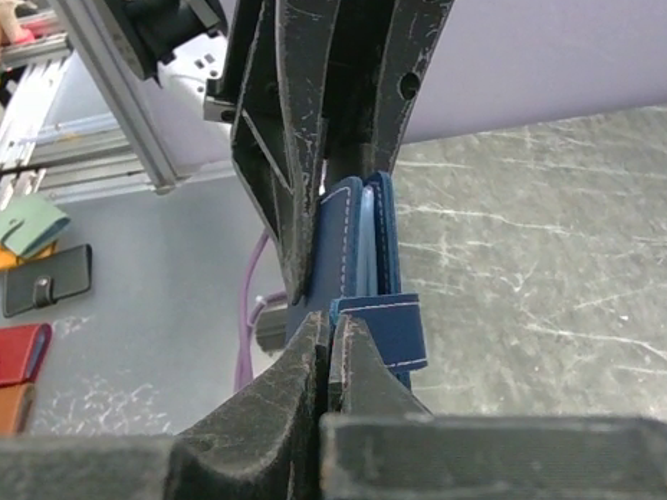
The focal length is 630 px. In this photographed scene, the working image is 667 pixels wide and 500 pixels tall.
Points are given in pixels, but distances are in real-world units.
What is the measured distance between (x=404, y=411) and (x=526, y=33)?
2.399 ft

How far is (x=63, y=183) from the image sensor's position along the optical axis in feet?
3.006

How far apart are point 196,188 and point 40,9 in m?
0.697

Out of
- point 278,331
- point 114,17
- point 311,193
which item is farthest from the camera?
point 278,331

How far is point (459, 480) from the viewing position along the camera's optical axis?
32 mm

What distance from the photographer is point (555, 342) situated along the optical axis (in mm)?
582

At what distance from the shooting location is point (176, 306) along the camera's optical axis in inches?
27.94

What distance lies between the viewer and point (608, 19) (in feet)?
2.336

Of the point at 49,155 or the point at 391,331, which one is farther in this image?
the point at 49,155

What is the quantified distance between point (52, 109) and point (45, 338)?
0.510m

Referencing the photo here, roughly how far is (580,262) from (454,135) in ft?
0.851

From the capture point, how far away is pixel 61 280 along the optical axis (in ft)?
2.483

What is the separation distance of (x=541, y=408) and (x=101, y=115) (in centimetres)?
81.1

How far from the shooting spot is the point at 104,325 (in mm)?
712

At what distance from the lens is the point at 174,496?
0.036 metres

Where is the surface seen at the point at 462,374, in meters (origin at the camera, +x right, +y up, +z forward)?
(0.122, -0.117, 0.582)

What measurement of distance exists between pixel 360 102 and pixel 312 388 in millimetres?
149

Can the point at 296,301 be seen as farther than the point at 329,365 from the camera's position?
Yes

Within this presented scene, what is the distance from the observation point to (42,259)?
0.790 meters

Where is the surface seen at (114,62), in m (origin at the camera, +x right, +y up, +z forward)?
(-0.253, 0.217, 0.733)

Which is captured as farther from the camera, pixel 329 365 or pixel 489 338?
pixel 489 338

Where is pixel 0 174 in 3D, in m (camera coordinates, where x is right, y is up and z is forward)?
(-0.507, 0.115, 0.973)

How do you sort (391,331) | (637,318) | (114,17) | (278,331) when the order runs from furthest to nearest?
(278,331) > (637,318) > (114,17) > (391,331)
